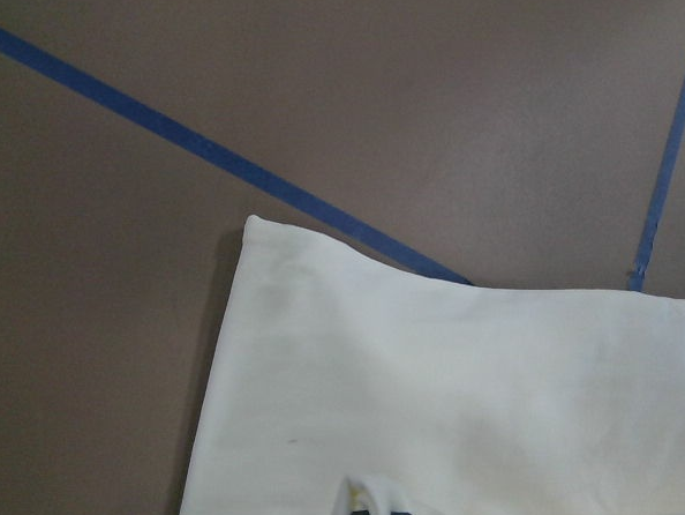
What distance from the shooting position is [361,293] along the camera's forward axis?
260 millimetres

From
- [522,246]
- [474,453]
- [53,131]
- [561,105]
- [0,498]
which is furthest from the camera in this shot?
[561,105]

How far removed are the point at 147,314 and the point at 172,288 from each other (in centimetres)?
1.6

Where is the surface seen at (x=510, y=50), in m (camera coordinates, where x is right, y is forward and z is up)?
(0.099, 0.316, 0.122)

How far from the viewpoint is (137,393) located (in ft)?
0.769

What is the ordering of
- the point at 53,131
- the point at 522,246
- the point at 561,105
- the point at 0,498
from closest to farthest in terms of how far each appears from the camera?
the point at 0,498 < the point at 53,131 < the point at 522,246 < the point at 561,105

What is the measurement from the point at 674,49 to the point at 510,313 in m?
0.224

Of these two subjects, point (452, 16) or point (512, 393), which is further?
point (452, 16)

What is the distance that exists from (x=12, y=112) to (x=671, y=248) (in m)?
0.364

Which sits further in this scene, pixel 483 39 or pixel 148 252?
pixel 483 39

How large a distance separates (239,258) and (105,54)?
0.114 meters

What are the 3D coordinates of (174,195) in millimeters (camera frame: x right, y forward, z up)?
(-78, 251, 29)

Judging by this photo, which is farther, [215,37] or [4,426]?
[215,37]

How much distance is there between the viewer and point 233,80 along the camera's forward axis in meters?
0.267

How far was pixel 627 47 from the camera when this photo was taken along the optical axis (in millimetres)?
342

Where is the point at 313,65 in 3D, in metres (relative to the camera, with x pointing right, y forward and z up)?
(-0.015, 0.280, 0.100)

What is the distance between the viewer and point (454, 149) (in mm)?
295

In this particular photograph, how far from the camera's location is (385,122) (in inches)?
11.27

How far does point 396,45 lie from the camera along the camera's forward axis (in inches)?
11.62

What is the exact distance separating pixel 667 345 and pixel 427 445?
0.159m

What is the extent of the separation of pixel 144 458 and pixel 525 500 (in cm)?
18.5

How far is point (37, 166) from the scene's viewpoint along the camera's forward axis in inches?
9.32

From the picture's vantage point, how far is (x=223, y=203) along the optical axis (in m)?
0.256
